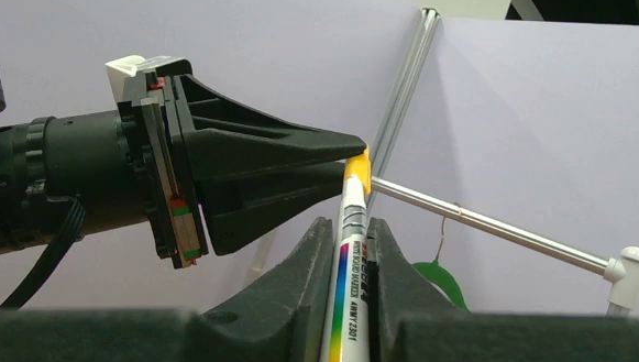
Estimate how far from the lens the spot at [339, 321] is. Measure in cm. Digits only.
9.8
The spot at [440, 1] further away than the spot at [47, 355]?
yes
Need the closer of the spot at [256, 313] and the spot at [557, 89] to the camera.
spot at [256, 313]
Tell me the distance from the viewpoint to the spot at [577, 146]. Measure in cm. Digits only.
72.5
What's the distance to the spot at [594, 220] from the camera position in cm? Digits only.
68.1
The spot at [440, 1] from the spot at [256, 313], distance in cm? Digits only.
150.1
